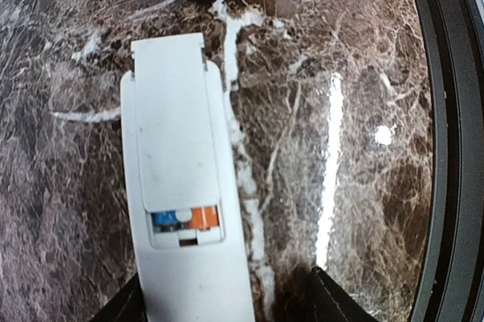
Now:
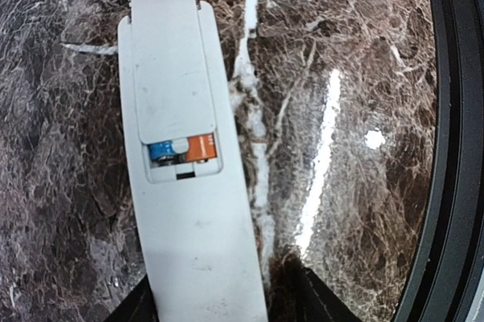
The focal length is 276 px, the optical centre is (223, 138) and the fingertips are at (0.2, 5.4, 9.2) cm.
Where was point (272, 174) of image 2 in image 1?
[267, 228]
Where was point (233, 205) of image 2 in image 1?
[235, 271]
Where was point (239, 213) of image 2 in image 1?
[240, 278]
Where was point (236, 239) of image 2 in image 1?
[236, 301]
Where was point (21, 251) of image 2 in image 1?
[41, 310]
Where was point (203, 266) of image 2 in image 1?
out of view
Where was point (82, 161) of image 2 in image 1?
[85, 228]
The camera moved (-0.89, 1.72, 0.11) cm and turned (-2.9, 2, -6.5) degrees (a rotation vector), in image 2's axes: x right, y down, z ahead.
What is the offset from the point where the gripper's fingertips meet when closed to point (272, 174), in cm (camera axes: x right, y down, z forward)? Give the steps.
In image 1: (267, 228)
Lens distortion: too large to triangulate
Depth ≈ 10.1 cm
Right of the camera = (x − centre x) × depth / focal length = (272 − 223) × 10.1 / 276 = 1.8 cm
Down from the camera = (y − centre y) × depth / focal length = (174 − 138) × 10.1 / 276 = 1.3 cm
From the fingertips = (right, down, depth) − fingertips = (1.8, 1.3, 10.1) − (0.2, 5.4, 9.2) = (1.6, -4.1, 0.9) cm
Would the fingertips close on that exact spot? no
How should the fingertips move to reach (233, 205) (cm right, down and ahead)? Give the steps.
In image 1: (235, 271)
Lens distortion: too large to triangulate
Depth ≈ 7.9 cm
Right of the camera = (x − centre x) × depth / focal length = (233 − 223) × 7.9 / 276 = 0.3 cm
Down from the camera = (y − centre y) × depth / focal length = (205 − 138) × 7.9 / 276 = 1.9 cm
From the fingertips = (right, down, depth) − fingertips = (0.3, 1.9, 7.9) − (0.2, 5.4, 9.2) = (0.1, -3.5, -1.3) cm
Would the fingertips close on that exact spot? no
